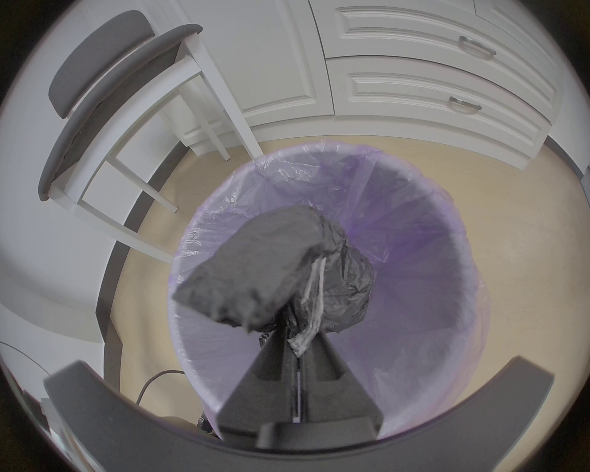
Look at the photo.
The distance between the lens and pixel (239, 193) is 15.6 centimeters.
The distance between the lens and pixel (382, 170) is 11.0 centimeters.
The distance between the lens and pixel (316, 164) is 14.2 centimeters.
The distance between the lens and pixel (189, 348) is 9.5 centimeters.
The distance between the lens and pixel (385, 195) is 11.9 centimeters.
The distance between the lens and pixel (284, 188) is 16.2 centimeters.
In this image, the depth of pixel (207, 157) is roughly 73.2 centimeters.
